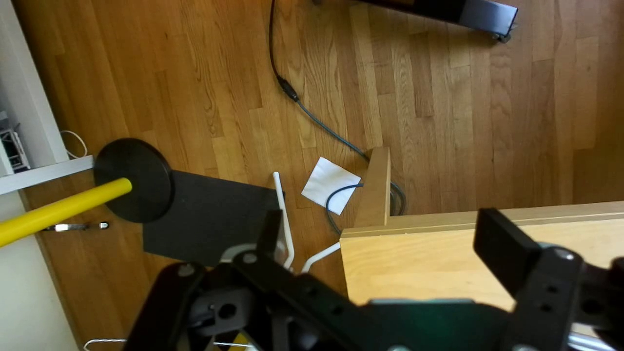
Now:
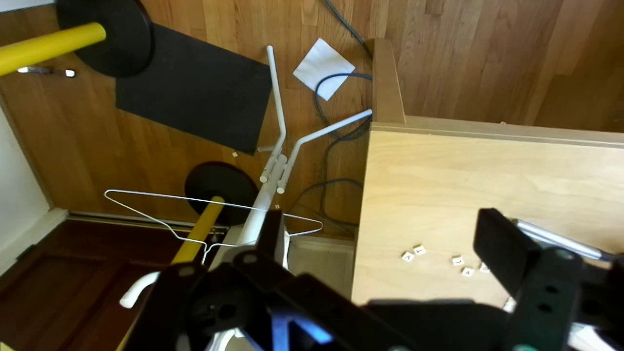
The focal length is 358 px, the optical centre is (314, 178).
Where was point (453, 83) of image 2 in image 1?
[465, 177]
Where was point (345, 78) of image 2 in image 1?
[353, 190]
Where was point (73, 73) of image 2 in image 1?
[106, 225]
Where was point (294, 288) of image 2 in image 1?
on the gripper
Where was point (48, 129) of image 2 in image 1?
[84, 281]
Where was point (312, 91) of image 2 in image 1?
[323, 208]
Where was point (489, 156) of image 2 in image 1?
hidden
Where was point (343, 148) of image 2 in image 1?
hidden
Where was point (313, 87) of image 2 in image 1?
[323, 204]
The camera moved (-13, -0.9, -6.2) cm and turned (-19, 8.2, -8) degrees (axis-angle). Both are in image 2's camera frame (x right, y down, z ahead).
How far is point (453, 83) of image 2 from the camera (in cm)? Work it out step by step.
Match in image 1: (465, 177)
Lens distortion: small
With the camera's turn undone = (465, 177) rotated by (19, -8.2, 8) degrees = (420, 75)
Parallax in x = 420 − 453 = -33 px
Pixels from centre = 420 − 314 = 106 px
Depth = (focal length × move right − pixels from centre × move ahead) ÷ parallax = (358 × (-13) − 106 × (-6.2)) ÷ (-33) = (-4654 − (-657.2)) ÷ (-33) = -3996.8 ÷ (-33) = 121.1 cm
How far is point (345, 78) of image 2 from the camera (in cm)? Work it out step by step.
Match in image 1: (353, 190)
Lens distortion: small
With the camera's turn undone = (353, 190) rotated by (19, -8.2, 8) degrees = (308, 70)
Parallax in x = 308 − 345 = -37 px
Pixels from centre = 308 − 314 = -6 px
Depth = (focal length × move right − pixels from centre × move ahead) ÷ parallax = (358 × (-13) − (-6) × (-6.2)) ÷ (-37) = (-4654 − 37.2) ÷ (-37) = -4691.2 ÷ (-37) = 126.8 cm
